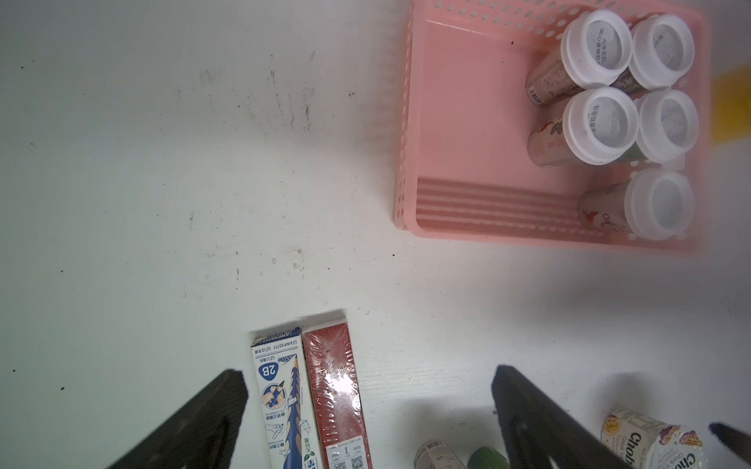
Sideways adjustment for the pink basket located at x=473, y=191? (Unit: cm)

Right: 12 cm.

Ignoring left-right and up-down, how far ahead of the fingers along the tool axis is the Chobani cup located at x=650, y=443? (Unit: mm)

~100 mm.

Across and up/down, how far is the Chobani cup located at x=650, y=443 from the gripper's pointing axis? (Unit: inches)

Right: 12 in, down: 10 in.

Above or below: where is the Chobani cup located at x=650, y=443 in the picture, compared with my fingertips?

Below.

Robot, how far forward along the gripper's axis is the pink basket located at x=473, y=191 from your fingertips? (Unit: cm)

~24 cm.

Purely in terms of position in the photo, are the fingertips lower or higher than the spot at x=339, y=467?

Higher.

